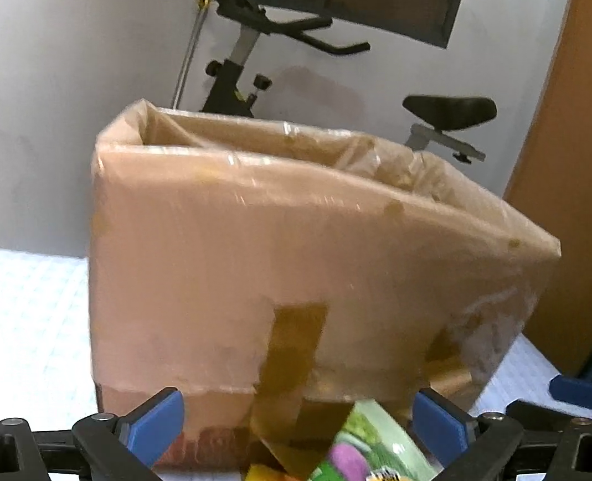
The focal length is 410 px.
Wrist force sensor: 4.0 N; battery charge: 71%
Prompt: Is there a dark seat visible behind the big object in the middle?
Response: Yes, a dark seat can be seen behind it on the right.

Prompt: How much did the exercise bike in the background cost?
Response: Can't tell from the photo

Prompt: Is pixel (318, 412) nearer to the point the photo was taken from than pixel (137, 232)? Return a boolean.
Response: False

Prompt: Please tell me the depth of pixel (377, 73) as seen from the camera. Measure in inches.
Response: 51.1 inches.

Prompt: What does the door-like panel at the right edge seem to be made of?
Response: Probably wood

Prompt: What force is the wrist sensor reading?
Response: The wrist sensor is reading 4.0 N.

Prompt: Give me the depth of the tall brown cardboard box at (283, 265). Measure in inches.
Response: 8.0 inches.

Prompt: Are the camera and the green snack packet at (366, 470) more than 4.7 inches apart? Return a boolean.
Response: True

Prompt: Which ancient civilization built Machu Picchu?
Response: Machu Picchu was built by the Inca civilization.

